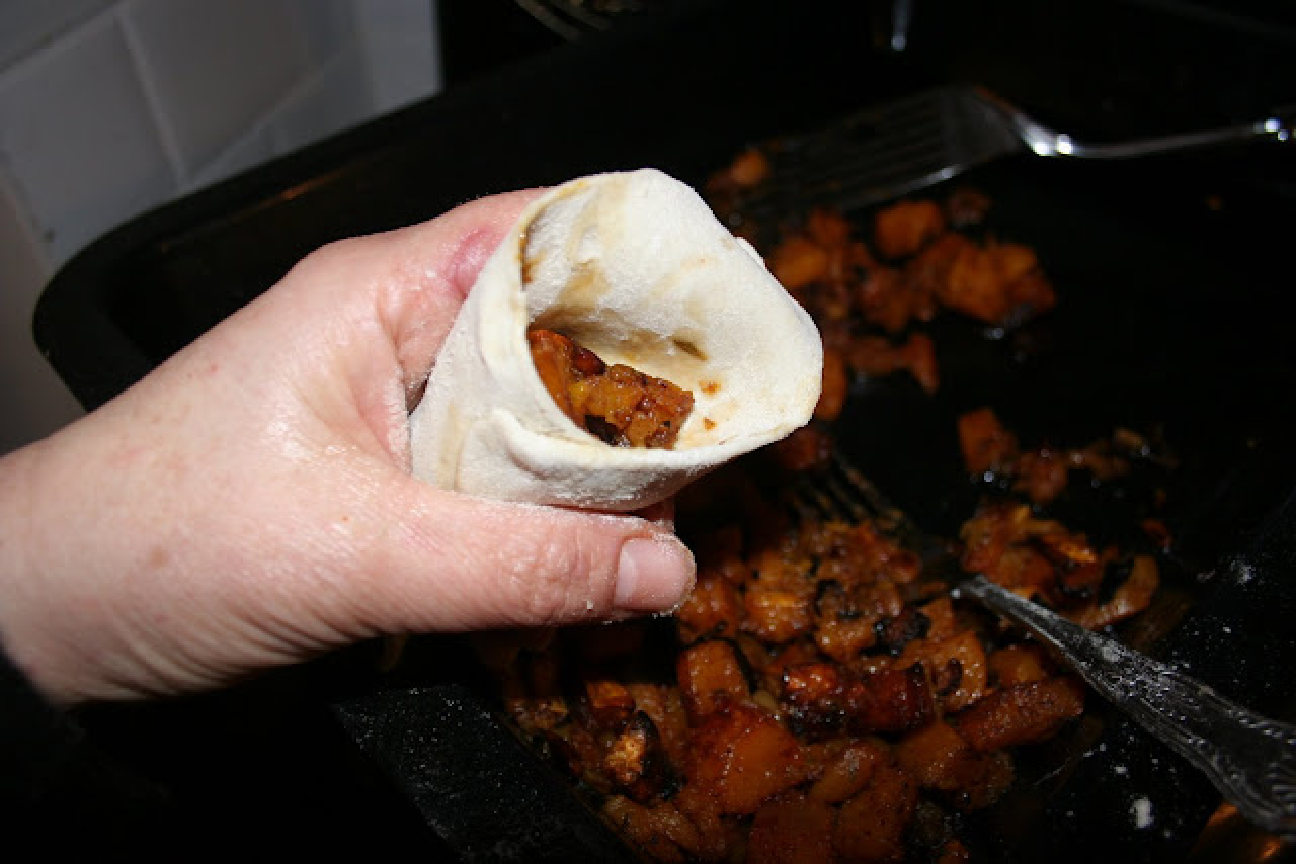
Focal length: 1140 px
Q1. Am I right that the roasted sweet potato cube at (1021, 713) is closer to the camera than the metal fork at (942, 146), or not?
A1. yes

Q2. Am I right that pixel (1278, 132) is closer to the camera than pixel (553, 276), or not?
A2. no

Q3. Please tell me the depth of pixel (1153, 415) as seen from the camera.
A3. approx. 302 mm

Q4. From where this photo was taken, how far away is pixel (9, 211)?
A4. approx. 292 mm

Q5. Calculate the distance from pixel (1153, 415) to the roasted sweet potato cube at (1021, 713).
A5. approx. 108 mm

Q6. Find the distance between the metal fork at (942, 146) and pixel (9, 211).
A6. approx. 267 mm

